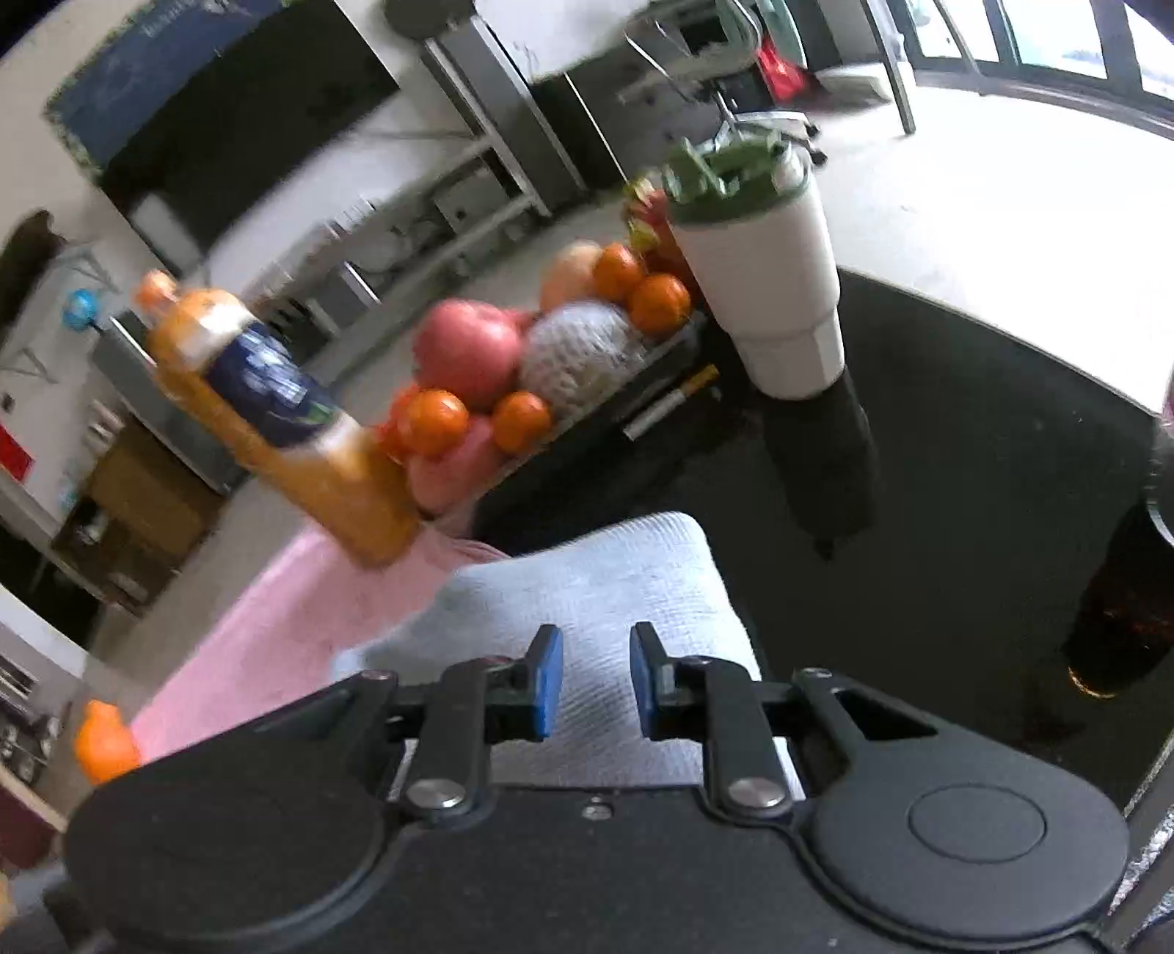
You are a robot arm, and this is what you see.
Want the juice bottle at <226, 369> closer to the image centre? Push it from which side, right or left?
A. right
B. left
B.
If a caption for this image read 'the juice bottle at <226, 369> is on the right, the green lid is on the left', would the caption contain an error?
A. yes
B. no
A.
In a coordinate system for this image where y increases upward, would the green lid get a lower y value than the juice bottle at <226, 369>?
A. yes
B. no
B.
